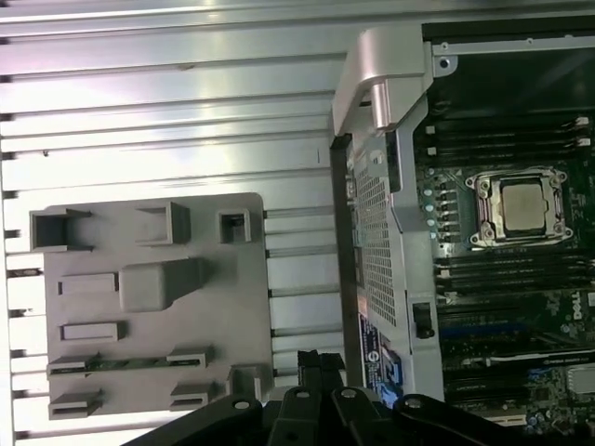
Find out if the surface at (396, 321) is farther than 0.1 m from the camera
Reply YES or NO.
YES
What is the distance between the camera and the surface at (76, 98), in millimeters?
~374 mm
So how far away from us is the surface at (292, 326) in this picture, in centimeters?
~36.8 cm
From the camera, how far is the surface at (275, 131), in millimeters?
~376 mm
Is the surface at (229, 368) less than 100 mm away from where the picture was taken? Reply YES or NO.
NO
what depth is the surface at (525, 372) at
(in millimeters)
~344 mm
